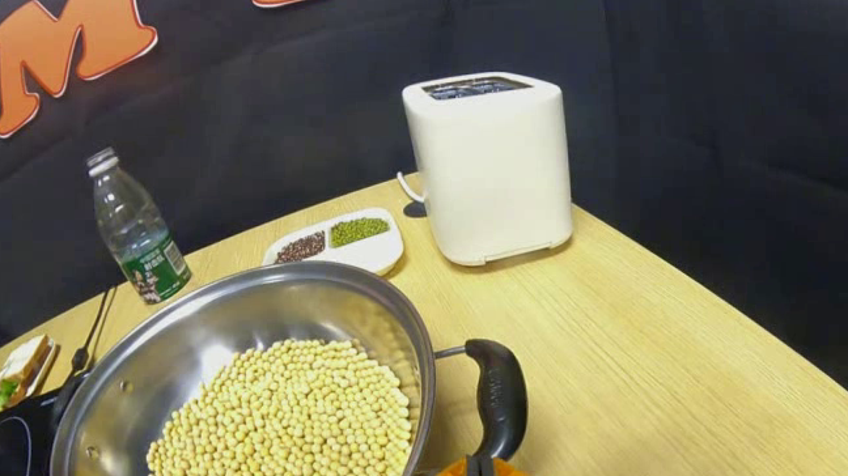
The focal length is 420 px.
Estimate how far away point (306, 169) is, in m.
0.63
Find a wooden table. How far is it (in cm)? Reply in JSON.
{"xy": [682, 390], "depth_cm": 21.3}
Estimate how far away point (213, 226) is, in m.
0.61
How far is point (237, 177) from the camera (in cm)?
58.8
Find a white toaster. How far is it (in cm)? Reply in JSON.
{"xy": [490, 168], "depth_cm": 30.1}
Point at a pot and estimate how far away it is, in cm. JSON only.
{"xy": [159, 377], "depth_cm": 23.2}
